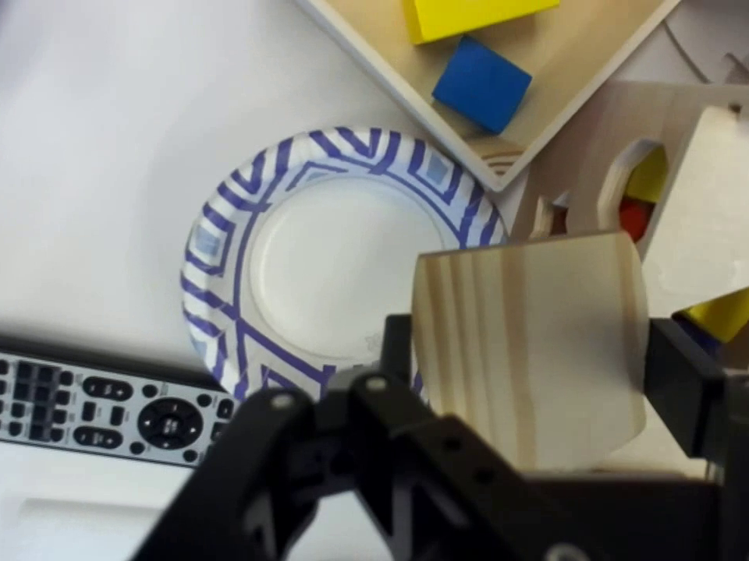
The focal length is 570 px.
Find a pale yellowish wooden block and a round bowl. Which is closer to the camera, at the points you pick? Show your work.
Pale yellowish wooden block: at (528, 342), depth ~ 15.6 cm
Round bowl: at (346, 266), depth ~ 28.2 cm
Depths: 15.6 < 28.2
Closer to the camera: pale yellowish wooden block
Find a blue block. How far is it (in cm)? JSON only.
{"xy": [482, 84], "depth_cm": 24.6}
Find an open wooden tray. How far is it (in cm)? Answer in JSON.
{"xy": [594, 31], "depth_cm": 25.9}
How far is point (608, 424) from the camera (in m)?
0.158
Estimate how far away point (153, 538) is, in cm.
8.2
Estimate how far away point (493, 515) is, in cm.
7.7
